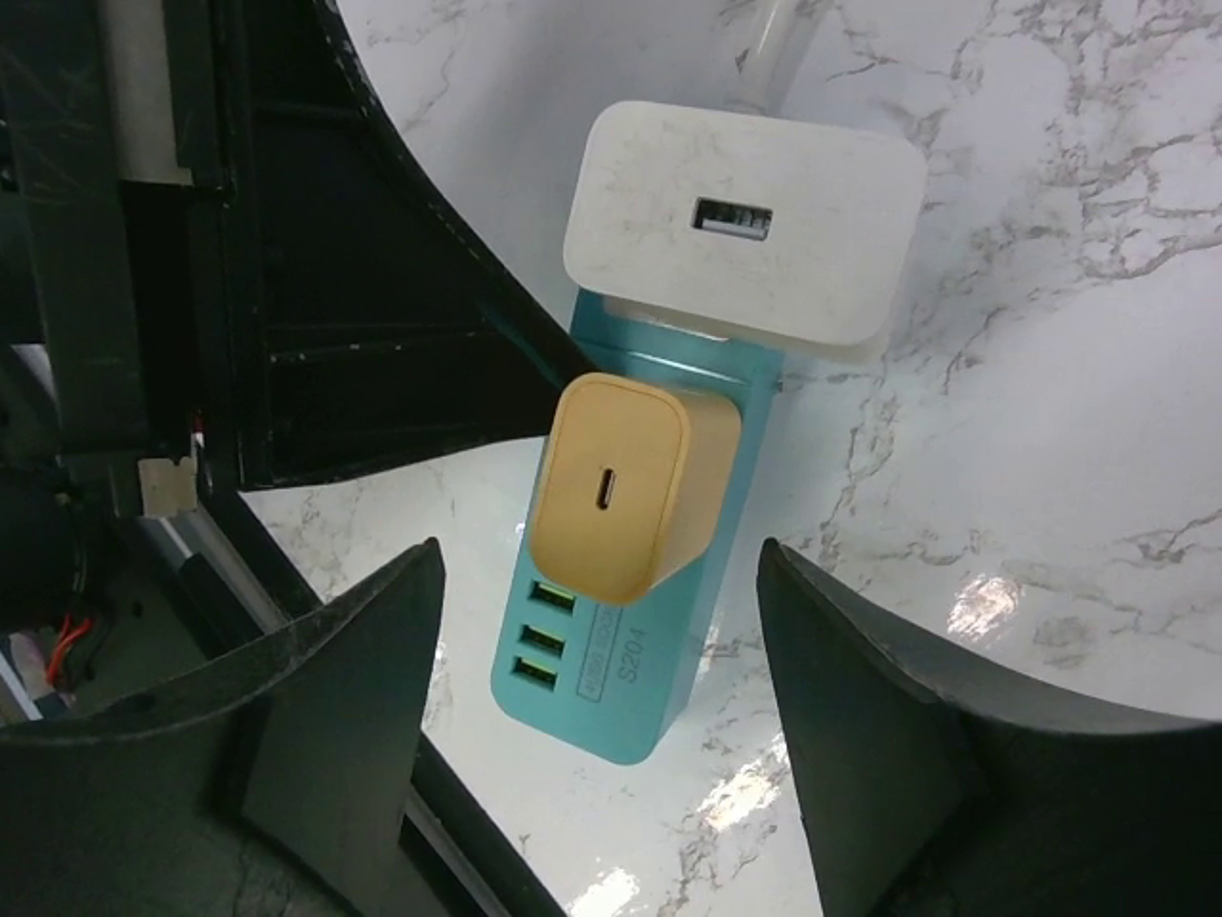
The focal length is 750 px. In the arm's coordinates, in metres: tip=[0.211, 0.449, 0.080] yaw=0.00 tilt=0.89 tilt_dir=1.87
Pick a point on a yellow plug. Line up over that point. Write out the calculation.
Yellow plug: pixel (638, 459)
Going straight down, the gripper lands at: (597, 564)
Offset right in the image ≈ 0.010 m
Offset up in the image ≈ 0.021 m
Image right, in the arm's axes = (cos(yaw), sin(yaw)) = (cos(0.00), sin(0.00)) = (1.000, 0.000)
Image up, in the arm's axes = (-sin(yaw), cos(yaw)) = (0.000, 1.000)
Move = offset right × image right + offset up × image up = 0.010 × (1.000, 0.000) + 0.021 × (0.000, 1.000) = (0.010, 0.021) m
Goal = tip + move = (0.211, 0.449) + (0.010, 0.021) = (0.221, 0.470) m
Length of the move = √(0.010² + 0.021²) = 0.023 m
Lined up before the move (within 0.02 m)? 0.023 ≥ 0.02, so no
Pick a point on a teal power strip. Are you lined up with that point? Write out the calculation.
Teal power strip: pixel (592, 673)
Going straight down, the gripper lands at: (597, 564)
Offset right in the image ≈ -0.016 m
Offset up in the image ≈ -0.036 m
Image right, in the arm's axes = (cos(yaw), sin(yaw)) = (cos(0.00), sin(0.00)) = (1.000, 0.000)
Image up, in the arm's axes = (-sin(yaw), cos(yaw)) = (0.000, 1.000)
Move = offset right × image right + offset up × image up = -0.016 × (1.000, 0.000) + (-0.036) × (0.000, 1.000) = (-0.016, -0.036) m
Goal = tip + move = (0.211, 0.449) + (-0.016, -0.036) = (0.195, 0.413) m
Length of the move = √((-0.016)² + (-0.036)²) = 0.039 m
Lined up (within 0.02 m)? 0.039 ≥ 0.02, so no
